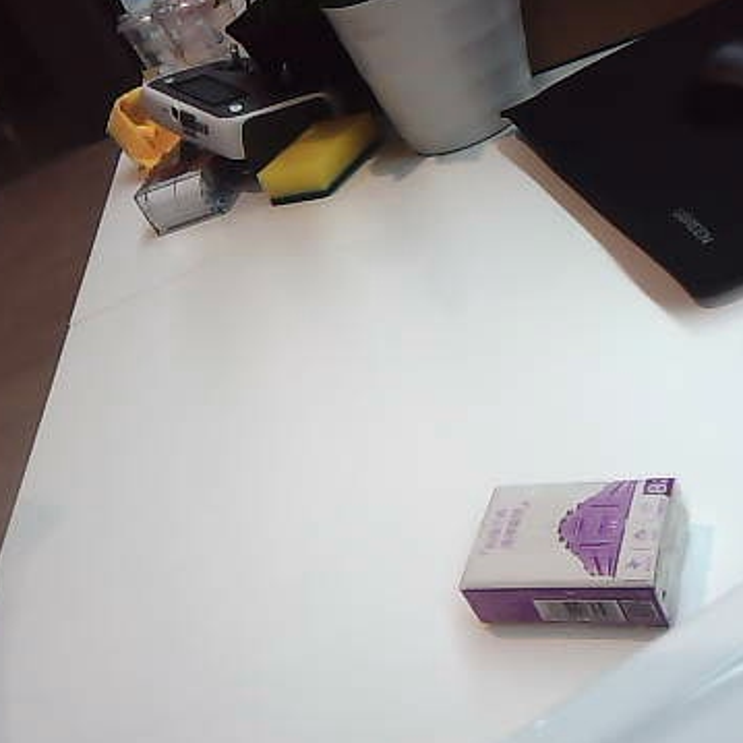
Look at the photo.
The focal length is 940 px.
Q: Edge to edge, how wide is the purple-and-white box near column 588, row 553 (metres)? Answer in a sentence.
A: The breadth of the purple-and-white box near column 588, row 553 is about 0.053 metres.
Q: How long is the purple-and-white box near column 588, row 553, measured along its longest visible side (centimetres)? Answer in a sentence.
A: The estimate for the length of the purple-and-white box near column 588, row 553 is 7.7 centimetres.
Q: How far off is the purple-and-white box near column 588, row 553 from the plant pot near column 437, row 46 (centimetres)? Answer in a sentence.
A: In the real scene, the plant pot near column 437, row 46 and the purple-and-white box near column 588, row 553 are separated by 51.8 centimetres, point to point.
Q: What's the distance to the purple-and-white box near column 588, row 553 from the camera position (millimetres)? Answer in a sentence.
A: Looking through the camera, the purple-and-white box near column 588, row 553 is about 335 millimetres away.
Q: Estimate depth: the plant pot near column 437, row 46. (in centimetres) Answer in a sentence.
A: The z-distance from the camera to the plant pot near column 437, row 46 is 72.2 centimetres.
